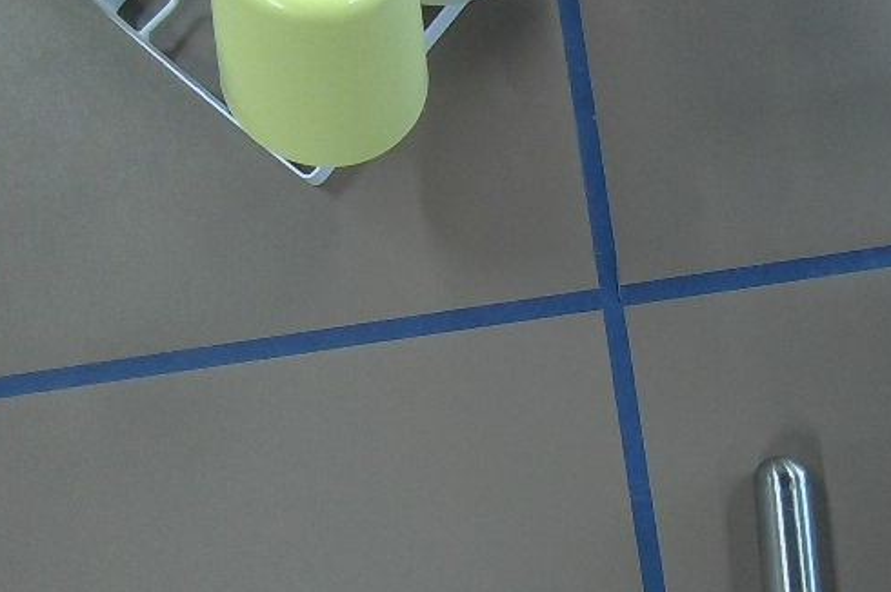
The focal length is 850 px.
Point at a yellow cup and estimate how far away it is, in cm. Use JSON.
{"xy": [317, 8], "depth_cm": 23.7}
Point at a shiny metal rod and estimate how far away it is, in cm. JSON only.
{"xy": [790, 543], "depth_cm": 36.7}
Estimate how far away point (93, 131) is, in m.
0.397
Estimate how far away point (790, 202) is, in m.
0.386
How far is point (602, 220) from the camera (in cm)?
38.9
